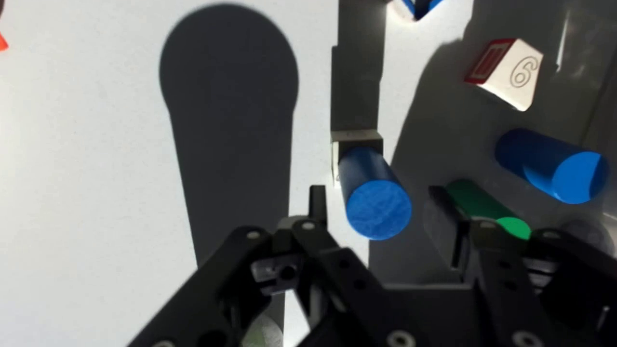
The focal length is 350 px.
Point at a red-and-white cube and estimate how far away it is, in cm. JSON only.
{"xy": [511, 72], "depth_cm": 19.5}
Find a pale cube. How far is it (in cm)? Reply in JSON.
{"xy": [357, 136], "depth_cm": 21.5}
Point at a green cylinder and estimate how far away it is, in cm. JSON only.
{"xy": [482, 205], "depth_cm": 21.1}
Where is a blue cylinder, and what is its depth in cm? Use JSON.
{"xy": [379, 207], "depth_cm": 16.7}
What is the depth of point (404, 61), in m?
0.221
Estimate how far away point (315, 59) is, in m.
0.221
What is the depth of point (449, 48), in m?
0.219
